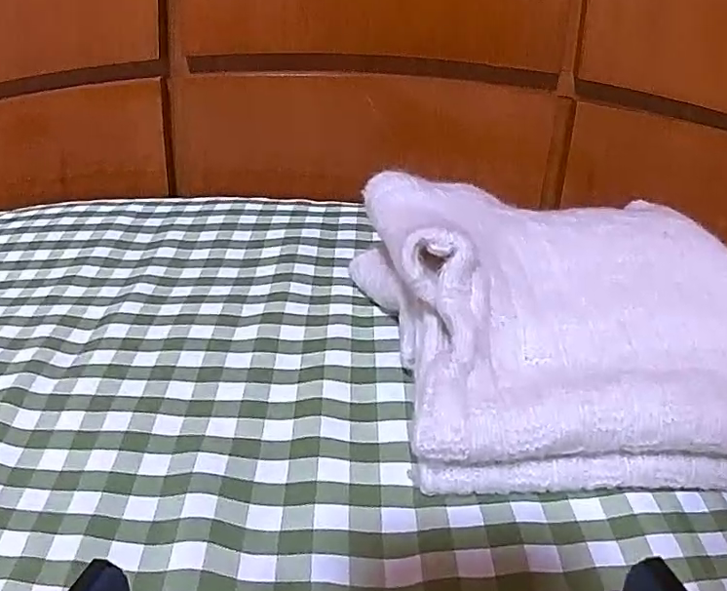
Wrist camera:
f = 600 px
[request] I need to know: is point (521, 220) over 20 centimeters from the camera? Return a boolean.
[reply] true
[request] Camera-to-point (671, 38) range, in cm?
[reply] about 50.7 centimeters
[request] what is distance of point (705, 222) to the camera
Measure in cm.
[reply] about 59.5 centimeters
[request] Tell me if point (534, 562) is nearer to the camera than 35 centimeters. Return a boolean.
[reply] true
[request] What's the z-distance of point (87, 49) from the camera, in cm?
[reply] about 53.2 centimeters
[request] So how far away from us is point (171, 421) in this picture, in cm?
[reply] about 29.2 centimeters
